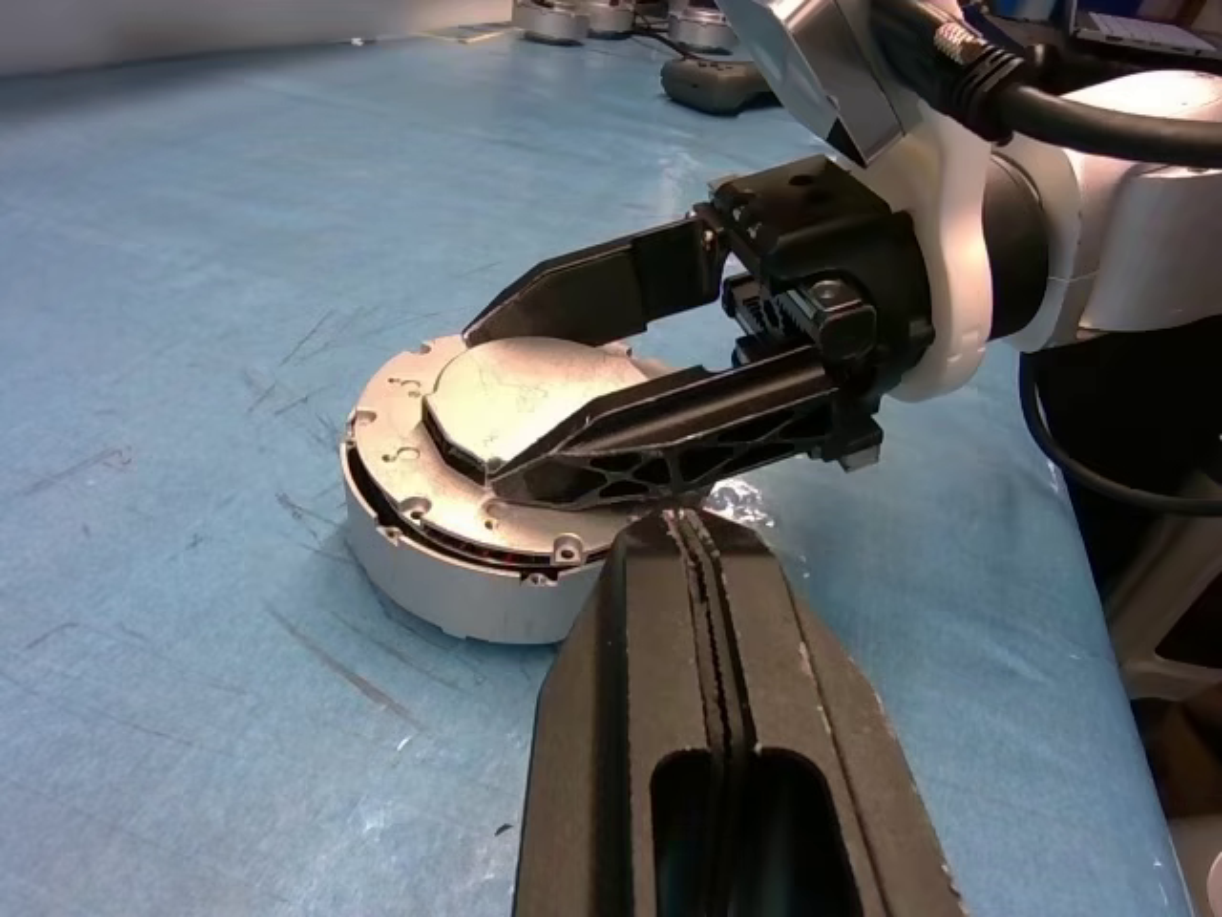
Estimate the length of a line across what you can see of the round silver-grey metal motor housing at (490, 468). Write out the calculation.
Real span ≈ 7.8 cm
Endpoints: (458, 635), (516, 339)
Apparent span = √((516 − 458)² + (635 − 339)²) = 302 px
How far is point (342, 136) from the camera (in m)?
0.488
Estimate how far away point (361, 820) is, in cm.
14.6
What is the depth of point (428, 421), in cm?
18.3
